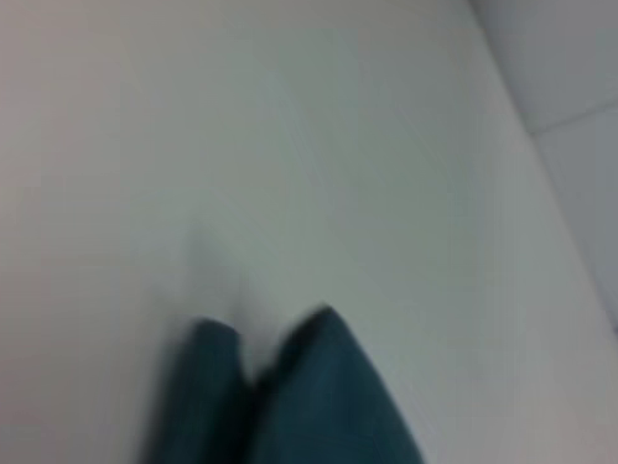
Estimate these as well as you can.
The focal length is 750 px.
In this image, the depth of the point at (401, 330) is roughly 35.4 cm.
In this image, the depth of the point at (174, 31) is roughly 25.1 cm.
In this image, the depth of the point at (441, 314) is roughly 41.9 cm.
